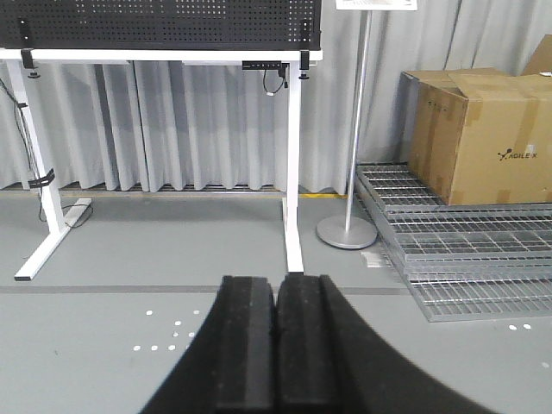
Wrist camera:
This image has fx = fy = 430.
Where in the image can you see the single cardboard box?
(483,120)
